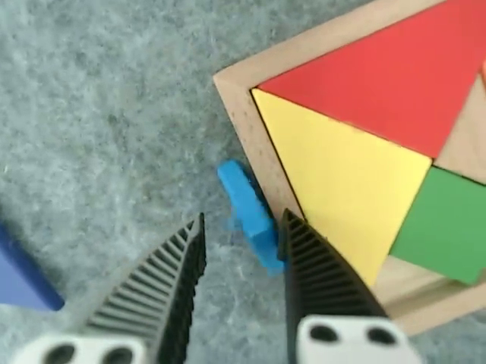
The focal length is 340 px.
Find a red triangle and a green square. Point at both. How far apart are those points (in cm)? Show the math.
Red triangle: pixel (399, 83), depth ~ 10.9 cm
Green square: pixel (441, 238), depth ~ 11.9 cm
Difference in the image plane ~ 5.4 cm
Depth difference = 11.9 - 10.9 = 1.0 cm
Distance = sqrt(difference in the image plane**2 + depth difference**2) = sqrt(5.4**2 + 1.0**2) = 5.5 cm
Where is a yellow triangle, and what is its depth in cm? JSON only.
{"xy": [355, 181], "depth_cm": 11.4}
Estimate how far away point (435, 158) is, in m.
0.114
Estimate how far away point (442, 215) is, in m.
0.117
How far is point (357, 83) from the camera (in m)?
0.109
